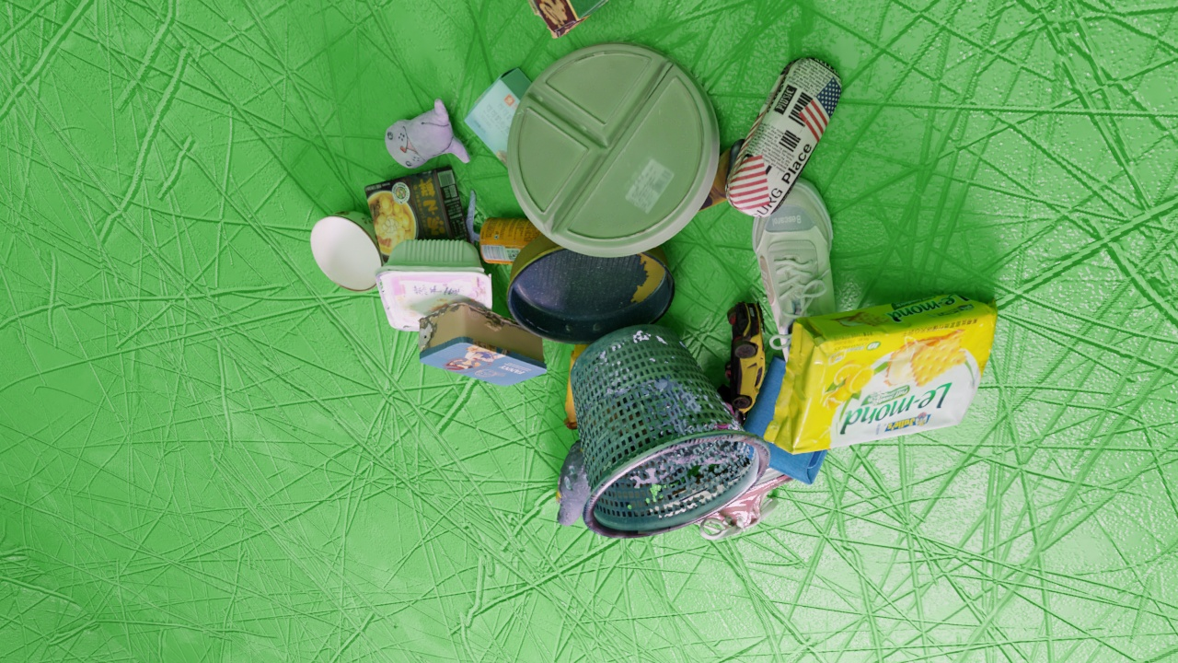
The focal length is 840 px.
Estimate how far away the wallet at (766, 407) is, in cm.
102.7
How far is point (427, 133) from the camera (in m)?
1.018
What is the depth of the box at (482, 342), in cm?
111.1
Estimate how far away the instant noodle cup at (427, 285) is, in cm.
106.8
